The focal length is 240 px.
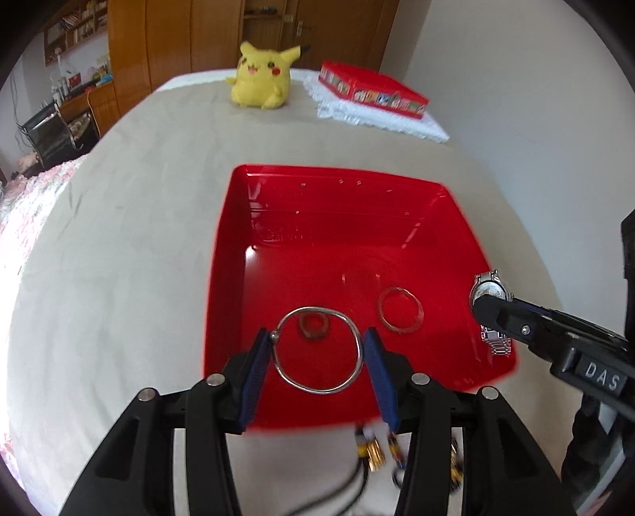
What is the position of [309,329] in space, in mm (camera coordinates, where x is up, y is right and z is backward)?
(-53, -7, -214)

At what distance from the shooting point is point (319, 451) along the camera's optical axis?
0.159 metres

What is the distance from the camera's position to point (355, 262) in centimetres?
26.1

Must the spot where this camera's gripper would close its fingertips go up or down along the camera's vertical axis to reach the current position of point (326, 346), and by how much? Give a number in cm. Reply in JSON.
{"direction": "down", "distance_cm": 3.3}

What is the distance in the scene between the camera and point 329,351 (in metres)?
0.208

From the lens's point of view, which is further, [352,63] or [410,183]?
[352,63]

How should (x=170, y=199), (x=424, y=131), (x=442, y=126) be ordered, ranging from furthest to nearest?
(x=442, y=126) > (x=424, y=131) > (x=170, y=199)

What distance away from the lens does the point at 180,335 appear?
190 millimetres

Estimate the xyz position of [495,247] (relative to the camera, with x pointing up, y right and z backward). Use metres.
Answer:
(0.039, 0.302, -0.331)

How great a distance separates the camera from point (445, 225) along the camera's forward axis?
0.270 meters

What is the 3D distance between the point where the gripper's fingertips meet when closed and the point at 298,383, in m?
0.085

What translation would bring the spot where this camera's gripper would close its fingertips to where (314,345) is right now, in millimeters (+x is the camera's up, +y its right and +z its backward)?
(-32, -3, -78)

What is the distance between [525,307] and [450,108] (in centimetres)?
158.1

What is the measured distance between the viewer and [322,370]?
0.651 feet

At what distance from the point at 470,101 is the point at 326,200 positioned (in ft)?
4.466

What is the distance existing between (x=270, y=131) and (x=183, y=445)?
46.8 cm

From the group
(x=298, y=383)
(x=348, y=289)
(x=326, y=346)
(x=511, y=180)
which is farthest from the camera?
(x=511, y=180)

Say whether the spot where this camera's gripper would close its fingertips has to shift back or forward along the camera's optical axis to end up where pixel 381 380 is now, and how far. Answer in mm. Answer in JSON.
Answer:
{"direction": "back", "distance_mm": 47}

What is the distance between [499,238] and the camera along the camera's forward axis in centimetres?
34.7

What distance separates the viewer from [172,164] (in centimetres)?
30.6

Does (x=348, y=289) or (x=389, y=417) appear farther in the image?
(x=348, y=289)

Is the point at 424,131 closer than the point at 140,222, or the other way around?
the point at 140,222

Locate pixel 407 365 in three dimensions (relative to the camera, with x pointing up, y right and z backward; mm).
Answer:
(-38, 36, -87)

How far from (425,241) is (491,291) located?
0.184 m

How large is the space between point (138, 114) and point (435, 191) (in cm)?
70.5

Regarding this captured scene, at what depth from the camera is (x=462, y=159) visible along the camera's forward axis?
49.2 centimetres

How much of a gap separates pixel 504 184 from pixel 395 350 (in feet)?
3.710
